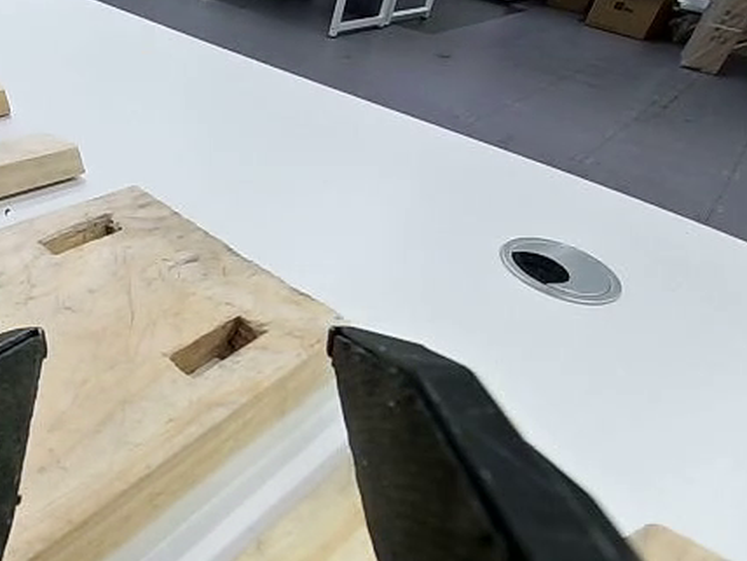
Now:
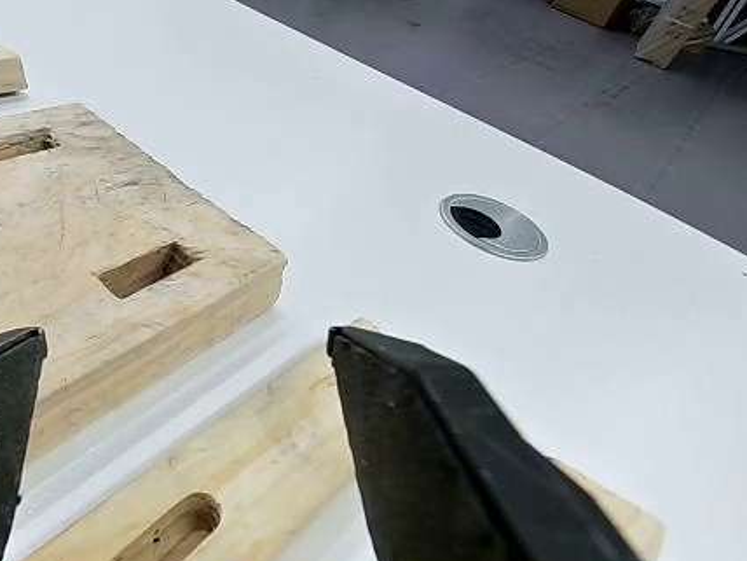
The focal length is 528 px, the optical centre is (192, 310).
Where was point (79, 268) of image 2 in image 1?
[151, 350]
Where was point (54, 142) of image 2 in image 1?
[117, 226]
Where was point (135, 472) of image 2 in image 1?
[220, 555]
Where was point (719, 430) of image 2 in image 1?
out of view
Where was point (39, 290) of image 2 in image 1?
[116, 376]
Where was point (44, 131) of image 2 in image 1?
[106, 217]
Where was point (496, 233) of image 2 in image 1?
[564, 277]
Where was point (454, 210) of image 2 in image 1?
[516, 256]
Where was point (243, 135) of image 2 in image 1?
[291, 197]
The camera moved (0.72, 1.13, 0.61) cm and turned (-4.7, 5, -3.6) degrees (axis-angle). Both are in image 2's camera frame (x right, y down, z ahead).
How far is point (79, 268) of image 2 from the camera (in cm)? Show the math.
Match in image 1: (151, 350)
Lens distortion: small
With the camera's turn undone = (151, 350) rotated by (4.7, -5, 3.6) degrees = (103, 303)
Parallax in y = 303 - 268 = 35 px
Pixels from centre = 303 - 310 = -7 px
Depth = (focal length * move down - pixels from centre * move ahead) / parallax = (528 * 1.13 - (-7) * 0.61) / 35 = (596.64 - (-4.27)) / 35 = 600.91 / 35 = 17.2 cm
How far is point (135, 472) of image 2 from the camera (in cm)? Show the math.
Match in image 1: (220, 555)
Lens distortion: small
With the camera's turn undone = (220, 555) rotated by (4.7, -5, 3.6) degrees = (160, 504)
Parallax in y = 504 - 472 = 32 px
Pixels from centre = 504 - 310 = 194 px
Depth = (focal length * move down - pixels from centre * move ahead) / parallax = (528 * 1.13 - 194 * 0.61) / 32 = (596.64 - 118.34) / 32 = 478.3 / 32 = 14.9 cm
